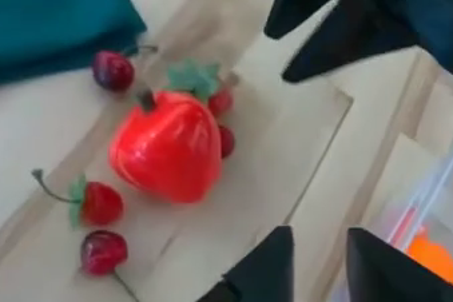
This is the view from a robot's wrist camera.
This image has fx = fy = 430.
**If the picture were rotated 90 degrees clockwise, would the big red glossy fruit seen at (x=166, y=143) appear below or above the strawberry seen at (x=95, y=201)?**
Below.

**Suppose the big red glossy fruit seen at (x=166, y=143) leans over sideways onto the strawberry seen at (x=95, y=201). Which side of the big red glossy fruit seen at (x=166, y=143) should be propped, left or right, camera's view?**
Left.

